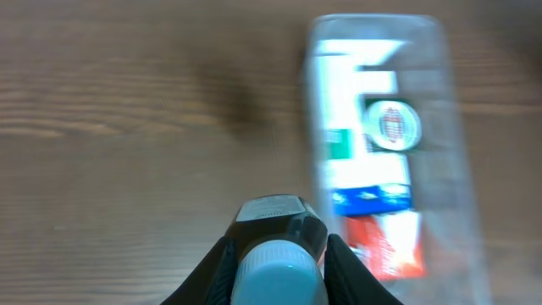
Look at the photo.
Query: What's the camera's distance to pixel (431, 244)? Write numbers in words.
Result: Thirty-five centimetres
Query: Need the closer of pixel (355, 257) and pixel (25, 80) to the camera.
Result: Pixel (355, 257)
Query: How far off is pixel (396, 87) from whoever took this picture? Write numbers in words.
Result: Thirty-five centimetres
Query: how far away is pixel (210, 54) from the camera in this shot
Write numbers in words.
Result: Thirty-five centimetres
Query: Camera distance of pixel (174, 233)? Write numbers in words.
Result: Thirty-one centimetres
